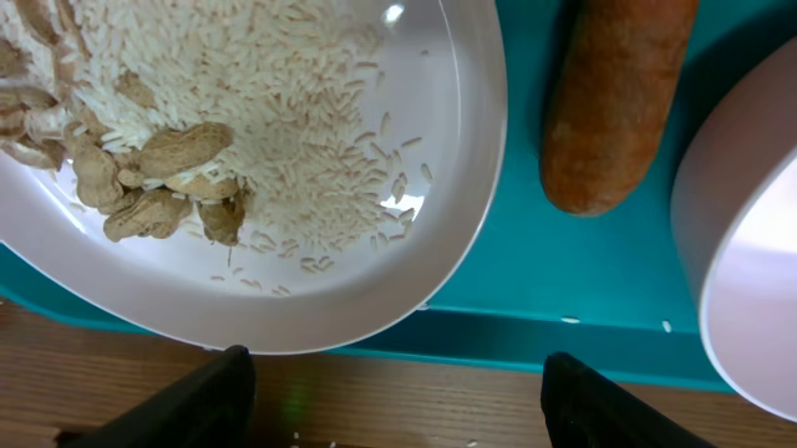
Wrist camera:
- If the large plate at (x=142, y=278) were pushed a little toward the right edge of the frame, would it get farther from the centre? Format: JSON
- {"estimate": "no"}
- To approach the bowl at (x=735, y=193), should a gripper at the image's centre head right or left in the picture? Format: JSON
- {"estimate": "right"}
